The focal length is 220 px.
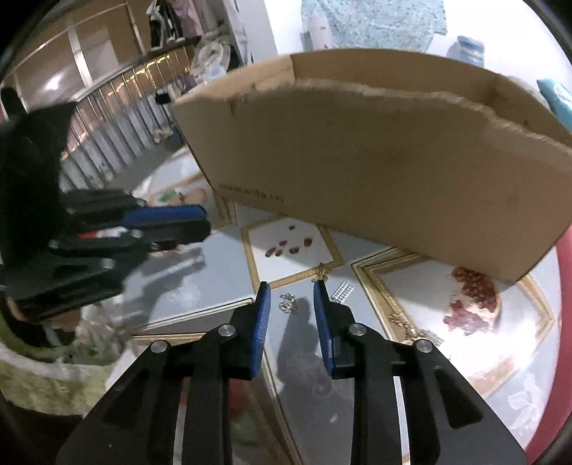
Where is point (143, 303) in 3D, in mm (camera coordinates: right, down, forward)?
(-145, 64, 171)

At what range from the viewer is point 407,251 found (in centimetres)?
14.2

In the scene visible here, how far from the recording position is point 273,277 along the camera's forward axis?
16.0cm

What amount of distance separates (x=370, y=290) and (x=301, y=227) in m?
0.078

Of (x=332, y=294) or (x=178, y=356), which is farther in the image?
(x=332, y=294)

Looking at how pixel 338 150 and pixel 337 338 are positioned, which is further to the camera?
pixel 338 150

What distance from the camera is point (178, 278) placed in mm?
180

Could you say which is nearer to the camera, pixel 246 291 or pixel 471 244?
pixel 471 244

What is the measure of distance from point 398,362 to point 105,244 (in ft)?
0.495

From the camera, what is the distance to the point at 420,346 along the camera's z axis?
65 millimetres

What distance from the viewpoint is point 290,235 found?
0.589ft

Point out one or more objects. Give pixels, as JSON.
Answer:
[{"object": "glass table", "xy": [222, 286]}]

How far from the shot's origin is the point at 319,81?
256 millimetres

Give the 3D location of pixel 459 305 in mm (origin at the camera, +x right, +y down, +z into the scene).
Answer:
(116, 46, 109)

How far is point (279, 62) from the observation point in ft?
0.715

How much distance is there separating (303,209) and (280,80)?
20.0 centimetres

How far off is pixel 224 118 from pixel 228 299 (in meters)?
0.130

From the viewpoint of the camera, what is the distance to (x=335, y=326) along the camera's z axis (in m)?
0.083
